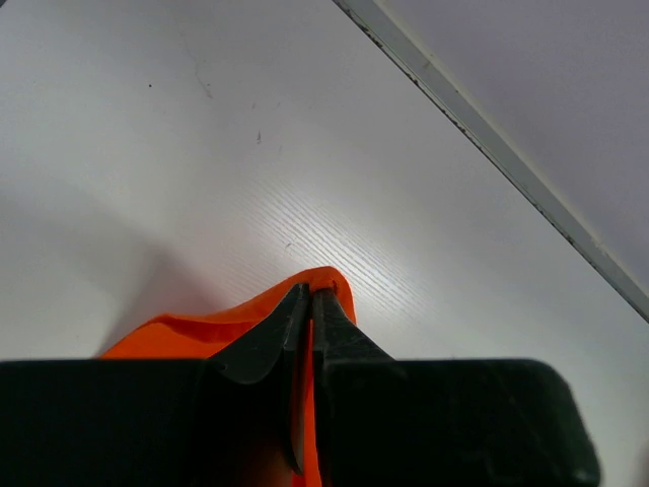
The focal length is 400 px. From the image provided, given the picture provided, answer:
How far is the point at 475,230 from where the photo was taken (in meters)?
0.423

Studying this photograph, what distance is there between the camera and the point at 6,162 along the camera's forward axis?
0.880 feet

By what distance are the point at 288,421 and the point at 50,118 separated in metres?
0.298

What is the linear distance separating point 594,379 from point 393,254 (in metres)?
0.359

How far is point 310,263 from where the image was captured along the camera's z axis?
35.6cm

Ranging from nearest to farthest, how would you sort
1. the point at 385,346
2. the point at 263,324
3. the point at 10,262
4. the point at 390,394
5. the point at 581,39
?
the point at 390,394, the point at 263,324, the point at 10,262, the point at 581,39, the point at 385,346

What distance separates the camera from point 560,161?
435 mm

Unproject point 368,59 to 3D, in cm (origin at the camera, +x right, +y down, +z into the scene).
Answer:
(3.8, -17.3, 36.0)

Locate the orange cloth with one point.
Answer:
(325, 283)

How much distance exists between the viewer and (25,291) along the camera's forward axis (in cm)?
27.9

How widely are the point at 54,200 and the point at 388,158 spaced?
0.905 feet

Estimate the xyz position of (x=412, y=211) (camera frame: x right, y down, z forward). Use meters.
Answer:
(0.084, -0.037, 0.391)

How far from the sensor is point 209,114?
1.029 ft

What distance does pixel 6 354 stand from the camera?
0.278m

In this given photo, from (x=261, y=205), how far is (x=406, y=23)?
229mm

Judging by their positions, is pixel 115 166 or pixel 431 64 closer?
pixel 115 166

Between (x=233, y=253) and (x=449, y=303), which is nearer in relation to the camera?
(x=233, y=253)

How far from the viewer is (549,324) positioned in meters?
0.477
